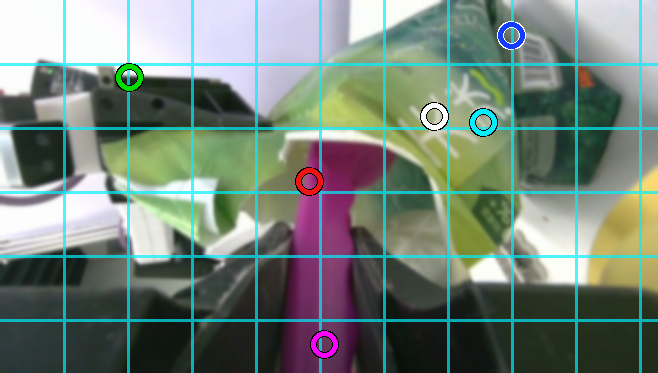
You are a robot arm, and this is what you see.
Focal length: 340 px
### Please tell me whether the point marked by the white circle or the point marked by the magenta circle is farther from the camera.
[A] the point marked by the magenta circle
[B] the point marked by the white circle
B

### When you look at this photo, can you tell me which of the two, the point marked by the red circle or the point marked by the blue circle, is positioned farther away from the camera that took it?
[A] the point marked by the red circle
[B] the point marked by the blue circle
B

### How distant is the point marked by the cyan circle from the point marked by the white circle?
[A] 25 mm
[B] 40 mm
A

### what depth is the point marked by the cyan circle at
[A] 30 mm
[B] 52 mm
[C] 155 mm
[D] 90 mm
C

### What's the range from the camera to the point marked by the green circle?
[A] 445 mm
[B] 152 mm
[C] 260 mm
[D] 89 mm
C

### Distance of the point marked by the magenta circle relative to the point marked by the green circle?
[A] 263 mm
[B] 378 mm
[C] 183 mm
A

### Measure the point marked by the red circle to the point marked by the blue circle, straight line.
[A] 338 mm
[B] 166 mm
B

